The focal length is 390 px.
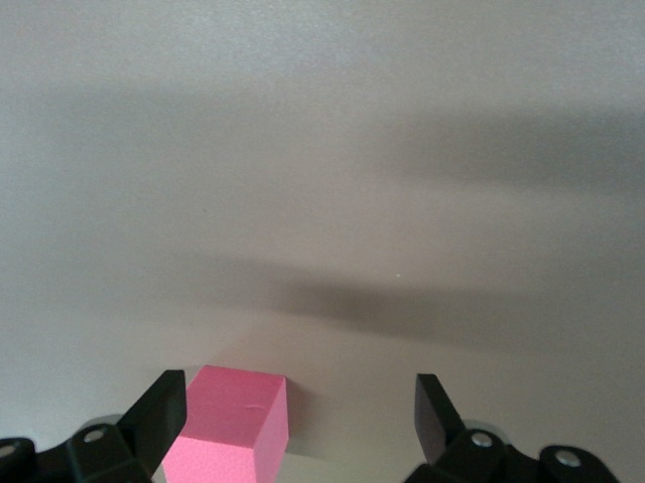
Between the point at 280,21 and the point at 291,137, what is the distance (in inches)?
2.02

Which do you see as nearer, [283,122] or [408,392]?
[283,122]

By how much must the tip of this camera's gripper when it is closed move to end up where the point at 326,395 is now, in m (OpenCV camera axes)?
(0.011, 0.038, 0.094)

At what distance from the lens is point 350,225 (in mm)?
208

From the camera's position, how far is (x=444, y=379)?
23.6 cm

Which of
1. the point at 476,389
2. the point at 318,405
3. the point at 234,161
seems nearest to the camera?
the point at 234,161

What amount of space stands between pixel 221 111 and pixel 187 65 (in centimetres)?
2.6

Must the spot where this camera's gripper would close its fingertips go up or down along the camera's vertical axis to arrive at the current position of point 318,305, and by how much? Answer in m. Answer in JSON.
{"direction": "up", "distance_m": 0.027}

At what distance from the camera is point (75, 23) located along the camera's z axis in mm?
193

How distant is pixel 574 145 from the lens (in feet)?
0.57

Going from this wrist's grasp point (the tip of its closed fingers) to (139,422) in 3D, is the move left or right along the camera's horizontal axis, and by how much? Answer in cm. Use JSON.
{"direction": "left", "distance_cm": 4.5}

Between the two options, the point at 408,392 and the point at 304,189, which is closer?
the point at 304,189

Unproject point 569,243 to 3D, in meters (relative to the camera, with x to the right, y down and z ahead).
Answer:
(0.120, -0.001, 0.190)

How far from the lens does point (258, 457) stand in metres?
0.22

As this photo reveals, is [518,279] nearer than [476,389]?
Yes

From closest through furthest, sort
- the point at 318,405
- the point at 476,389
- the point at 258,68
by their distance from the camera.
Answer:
the point at 258,68
the point at 476,389
the point at 318,405

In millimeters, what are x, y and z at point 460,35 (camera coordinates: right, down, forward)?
(57, -89, 165)

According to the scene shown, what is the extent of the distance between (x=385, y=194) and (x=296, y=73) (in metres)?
0.07

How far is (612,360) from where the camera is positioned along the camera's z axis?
0.21 meters

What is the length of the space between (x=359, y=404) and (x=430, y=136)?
6.86 inches

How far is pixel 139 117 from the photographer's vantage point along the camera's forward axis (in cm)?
20.6

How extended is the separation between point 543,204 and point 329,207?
104mm

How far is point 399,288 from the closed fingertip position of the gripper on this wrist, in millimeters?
83

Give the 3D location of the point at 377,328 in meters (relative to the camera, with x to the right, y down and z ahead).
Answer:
(0.030, 0.049, 0.230)

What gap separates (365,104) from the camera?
0.598 feet

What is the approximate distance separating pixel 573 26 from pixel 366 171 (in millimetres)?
103

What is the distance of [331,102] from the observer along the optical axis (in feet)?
0.61
